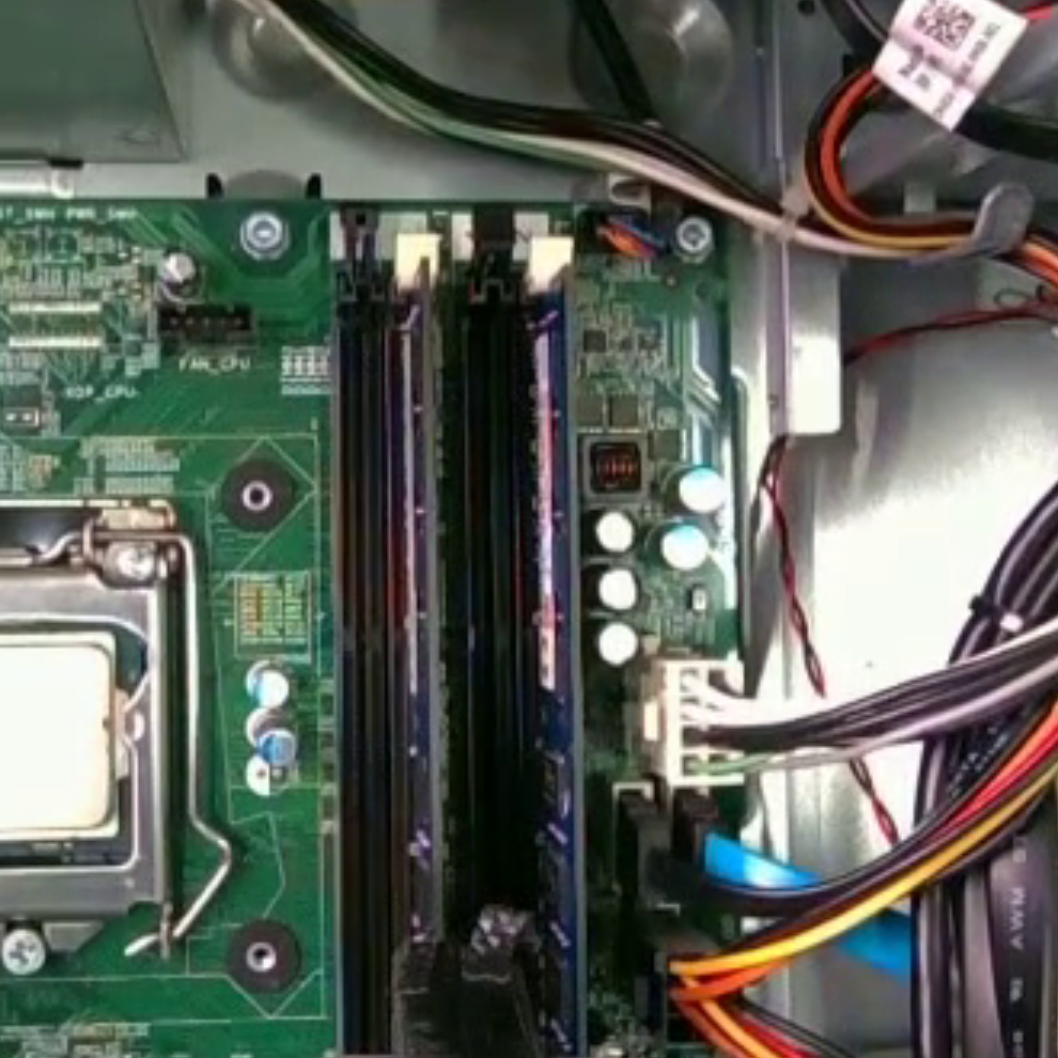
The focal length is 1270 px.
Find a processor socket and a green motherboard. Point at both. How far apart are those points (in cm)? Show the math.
Processor socket: pixel (17, 735), depth ≈ 20.0 cm
Green motherboard: pixel (49, 357), depth ≈ 20.9 cm
Offset in the image plane ≈ 6.1 cm
Depth offset = 20.9 − 20.0 = 0.9 cm
Total distance = √(offset in the image plane² + depth offset²) = √(6.1² + 0.9²) = 6.2 cm
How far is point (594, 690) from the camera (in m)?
0.211
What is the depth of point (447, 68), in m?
0.226
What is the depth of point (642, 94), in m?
0.225
